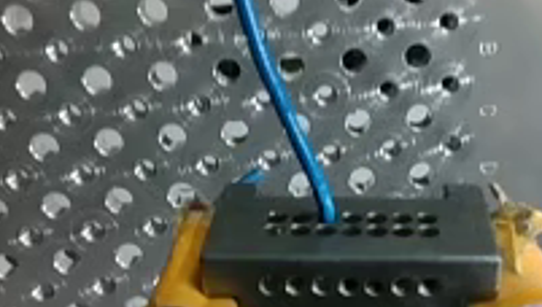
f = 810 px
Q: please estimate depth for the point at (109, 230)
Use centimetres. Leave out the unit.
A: 27.5
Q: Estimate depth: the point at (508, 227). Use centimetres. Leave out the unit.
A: 12.7
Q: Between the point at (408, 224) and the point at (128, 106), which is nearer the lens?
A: point at (408, 224)
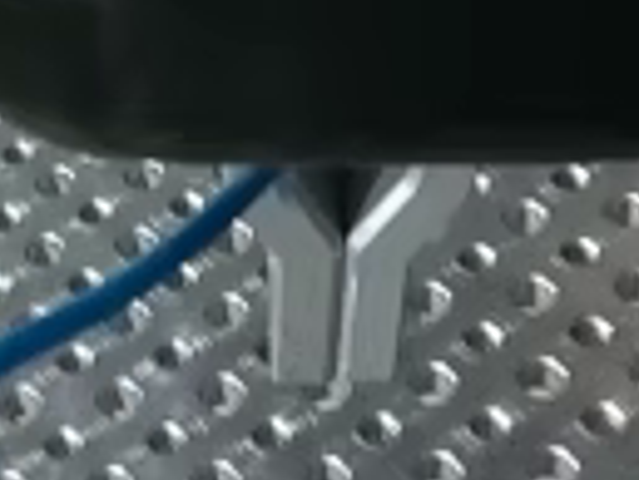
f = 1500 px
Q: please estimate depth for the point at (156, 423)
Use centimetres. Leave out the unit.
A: 28.3
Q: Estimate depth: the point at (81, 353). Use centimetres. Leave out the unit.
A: 29.6
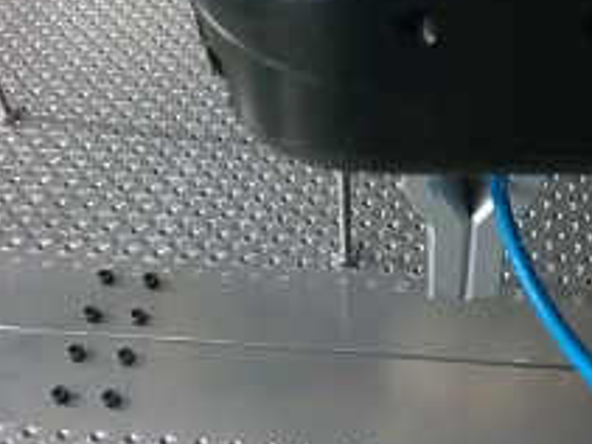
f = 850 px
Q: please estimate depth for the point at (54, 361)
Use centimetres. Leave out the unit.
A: 55.0
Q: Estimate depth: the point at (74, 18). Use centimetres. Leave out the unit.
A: 80.1
